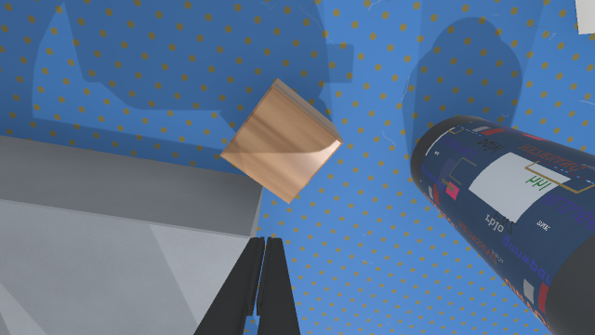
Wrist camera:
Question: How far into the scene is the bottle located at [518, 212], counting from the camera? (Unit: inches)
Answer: Roughly 4 inches.

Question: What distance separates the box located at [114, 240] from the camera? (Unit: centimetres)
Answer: Roughly 12 centimetres.

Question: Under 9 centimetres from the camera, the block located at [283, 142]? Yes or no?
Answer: No.

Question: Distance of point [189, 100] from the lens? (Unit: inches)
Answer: Roughly 6 inches.

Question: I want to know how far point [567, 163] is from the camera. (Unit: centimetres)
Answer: Roughly 10 centimetres.

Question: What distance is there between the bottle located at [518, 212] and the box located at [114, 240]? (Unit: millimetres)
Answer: Roughly 157 millimetres.

